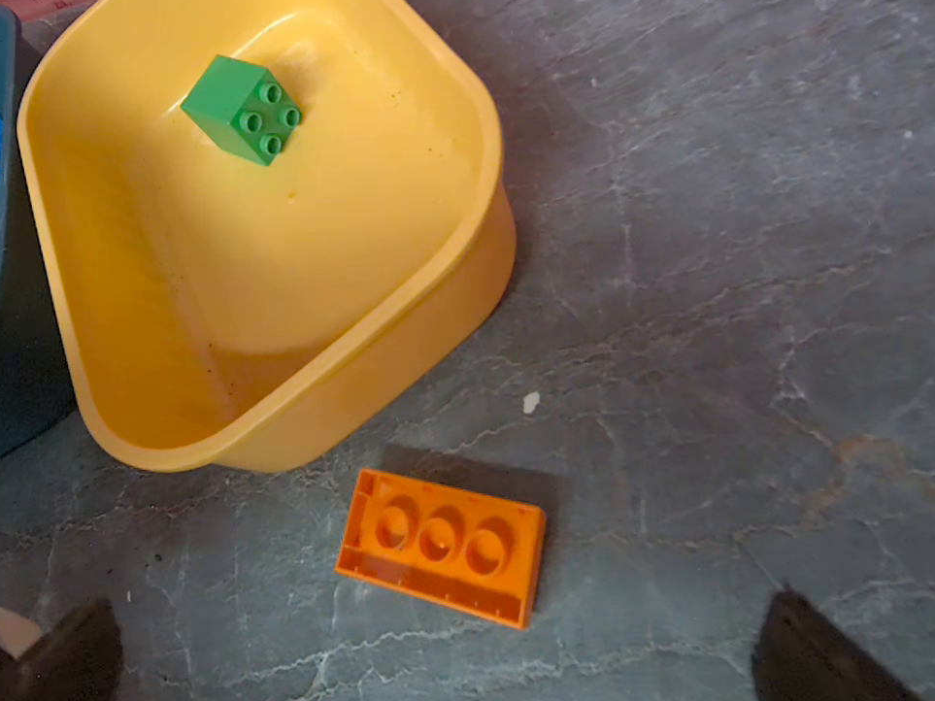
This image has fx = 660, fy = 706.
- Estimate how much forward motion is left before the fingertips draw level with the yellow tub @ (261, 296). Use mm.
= 189
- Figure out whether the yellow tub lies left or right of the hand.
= left
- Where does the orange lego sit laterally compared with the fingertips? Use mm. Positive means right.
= 7
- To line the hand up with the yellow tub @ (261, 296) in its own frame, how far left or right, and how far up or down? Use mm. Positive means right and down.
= [-70, 53]
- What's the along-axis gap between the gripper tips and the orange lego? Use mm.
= 87
